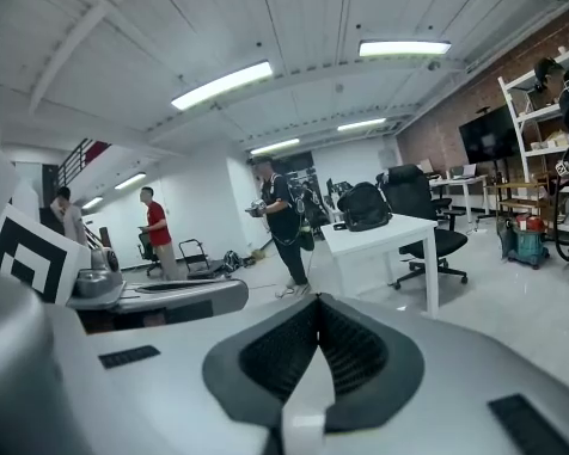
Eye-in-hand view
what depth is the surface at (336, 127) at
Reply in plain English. The z-distance from the camera to the surface at (336, 127) is 3.889 meters.
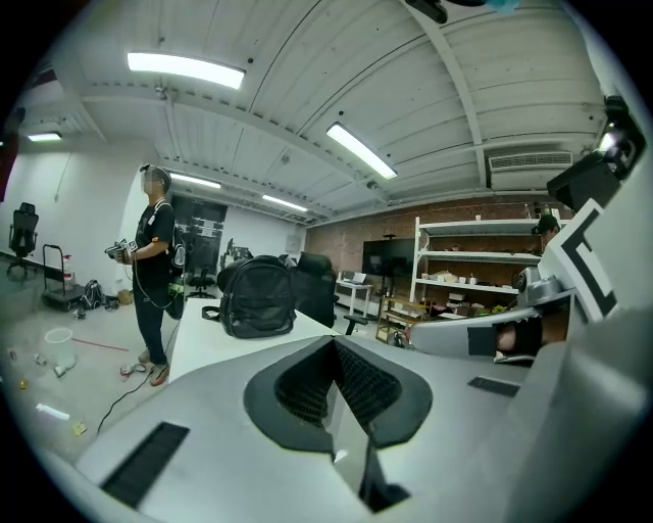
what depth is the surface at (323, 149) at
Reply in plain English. The z-distance from the camera to the surface at (323, 149) is 2.146 meters.
